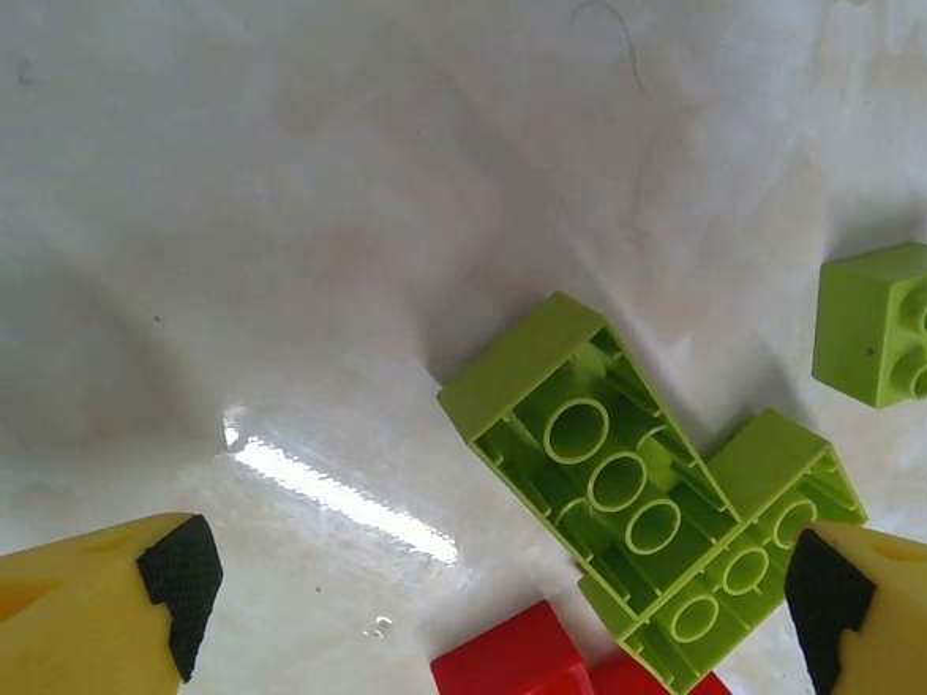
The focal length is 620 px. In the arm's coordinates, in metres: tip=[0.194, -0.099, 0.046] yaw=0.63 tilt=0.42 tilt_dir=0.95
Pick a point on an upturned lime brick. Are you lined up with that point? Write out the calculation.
Upturned lime brick: pixel (592, 466)
Where the gripper would land: (429, 436)
Offset right in the image ≈ 0.026 m
Offset up in the image ≈ 0.000 m
Image right, in the arm's axes = (cos(yaw), sin(yaw)) = (cos(0.63), sin(0.63)) = (0.808, 0.589)
Image up, in the arm's axes = (-sin(yaw), cos(yaw)) = (-0.589, 0.808)
Move = offset right × image right + offset up × image up = 0.026 × (0.808, 0.589) + 0.000 × (-0.589, 0.808) = (0.021, 0.015) m
Target = tip + move = (0.194, -0.099) + (0.021, 0.015) = (0.215, -0.084) m
Length of the move = √(0.021² + 0.015²) = 0.026 m
Lined up (within 0.02 m)? 0.026 ≥ 0.02, so no
